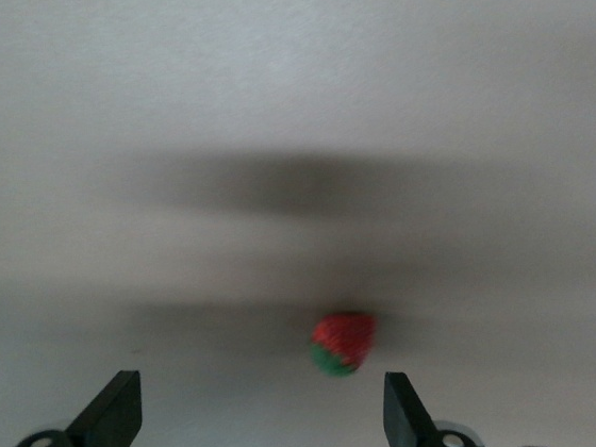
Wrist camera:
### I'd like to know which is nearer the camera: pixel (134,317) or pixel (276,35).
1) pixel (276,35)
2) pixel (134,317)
1)

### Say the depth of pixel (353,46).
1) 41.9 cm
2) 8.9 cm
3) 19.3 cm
3)

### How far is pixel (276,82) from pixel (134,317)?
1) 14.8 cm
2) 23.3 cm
1)

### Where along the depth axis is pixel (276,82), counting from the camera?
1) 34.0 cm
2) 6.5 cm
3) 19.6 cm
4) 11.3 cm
3)

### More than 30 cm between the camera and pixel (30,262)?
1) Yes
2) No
2)

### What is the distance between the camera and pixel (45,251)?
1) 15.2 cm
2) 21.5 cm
2)

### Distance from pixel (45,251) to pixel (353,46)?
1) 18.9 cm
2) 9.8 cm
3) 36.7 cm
1)

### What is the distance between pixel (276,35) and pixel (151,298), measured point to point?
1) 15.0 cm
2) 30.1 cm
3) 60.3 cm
1)

